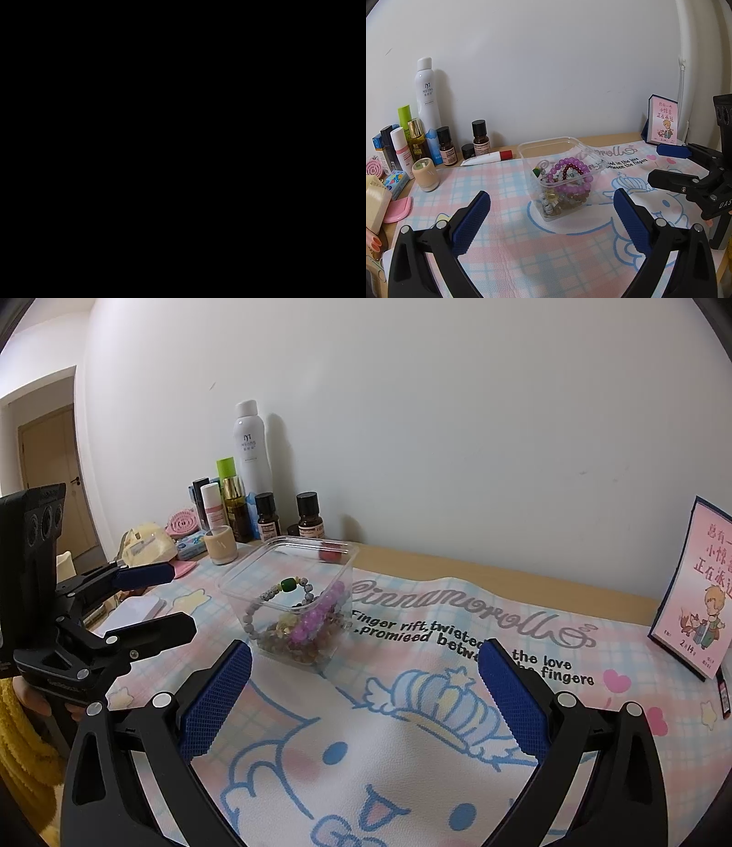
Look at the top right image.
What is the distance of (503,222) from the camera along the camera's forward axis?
0.583 feet

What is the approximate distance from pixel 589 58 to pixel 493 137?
13.06 inches

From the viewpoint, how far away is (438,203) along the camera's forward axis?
18.8 centimetres

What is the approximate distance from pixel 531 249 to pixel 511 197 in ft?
0.295

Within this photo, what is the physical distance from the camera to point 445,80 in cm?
26.3

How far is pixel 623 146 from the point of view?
38.2cm

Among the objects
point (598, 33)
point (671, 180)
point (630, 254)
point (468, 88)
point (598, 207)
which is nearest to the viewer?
point (671, 180)

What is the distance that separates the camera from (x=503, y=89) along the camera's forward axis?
0.323m

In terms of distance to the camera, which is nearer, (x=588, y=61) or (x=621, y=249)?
(x=621, y=249)

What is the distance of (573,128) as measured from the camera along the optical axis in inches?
17.02

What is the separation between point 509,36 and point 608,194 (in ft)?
1.254

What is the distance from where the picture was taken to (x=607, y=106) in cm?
43.7

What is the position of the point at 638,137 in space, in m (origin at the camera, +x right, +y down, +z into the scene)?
(0.302, -0.039, 0.454)

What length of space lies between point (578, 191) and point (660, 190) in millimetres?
181

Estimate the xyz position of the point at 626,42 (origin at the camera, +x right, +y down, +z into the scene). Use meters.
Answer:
(0.245, -0.345, 0.358)

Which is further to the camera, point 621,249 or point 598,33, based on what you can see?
point 598,33

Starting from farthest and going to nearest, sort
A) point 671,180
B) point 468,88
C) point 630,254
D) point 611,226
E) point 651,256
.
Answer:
point 468,88
point 611,226
point 630,254
point 671,180
point 651,256

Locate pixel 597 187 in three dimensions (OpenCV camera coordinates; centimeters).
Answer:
(8.0, 6.5, 24.3)

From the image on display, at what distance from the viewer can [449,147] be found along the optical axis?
27.3cm

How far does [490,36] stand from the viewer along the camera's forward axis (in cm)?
25.8

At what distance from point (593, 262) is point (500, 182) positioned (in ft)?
0.623

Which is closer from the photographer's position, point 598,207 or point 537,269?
point 537,269
